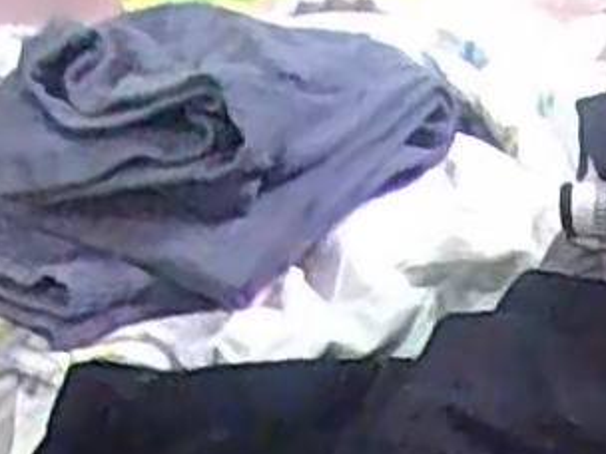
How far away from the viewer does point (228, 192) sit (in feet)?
2.428

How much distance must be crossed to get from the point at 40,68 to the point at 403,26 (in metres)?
0.381

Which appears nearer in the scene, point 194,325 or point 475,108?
point 194,325

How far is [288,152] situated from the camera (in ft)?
2.411

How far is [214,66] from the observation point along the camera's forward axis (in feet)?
2.415

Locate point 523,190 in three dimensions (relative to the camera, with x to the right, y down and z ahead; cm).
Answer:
(14.3, -2.4, 88.6)

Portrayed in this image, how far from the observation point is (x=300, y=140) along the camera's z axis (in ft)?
2.429

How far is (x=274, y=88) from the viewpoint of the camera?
2.416 feet

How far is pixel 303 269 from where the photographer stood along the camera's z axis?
79.4 centimetres

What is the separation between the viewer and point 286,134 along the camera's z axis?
736mm

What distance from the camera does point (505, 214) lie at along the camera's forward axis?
872 millimetres

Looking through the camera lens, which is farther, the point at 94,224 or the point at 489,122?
the point at 489,122

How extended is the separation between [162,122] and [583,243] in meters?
0.235

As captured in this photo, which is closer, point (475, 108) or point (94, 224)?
point (94, 224)

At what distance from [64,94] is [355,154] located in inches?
6.52

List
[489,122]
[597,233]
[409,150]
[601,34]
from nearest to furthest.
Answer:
1. [597,233]
2. [409,150]
3. [489,122]
4. [601,34]

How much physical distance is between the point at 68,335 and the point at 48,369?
0.021 m

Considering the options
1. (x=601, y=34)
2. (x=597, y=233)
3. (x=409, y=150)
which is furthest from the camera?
(x=601, y=34)

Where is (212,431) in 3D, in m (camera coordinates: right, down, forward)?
(-0.046, 0.104, 0.699)

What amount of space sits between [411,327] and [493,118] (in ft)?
0.933

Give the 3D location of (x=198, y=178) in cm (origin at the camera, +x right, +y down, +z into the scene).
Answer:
(-5.6, -2.6, 73.9)

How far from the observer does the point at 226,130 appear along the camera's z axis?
28.73 inches
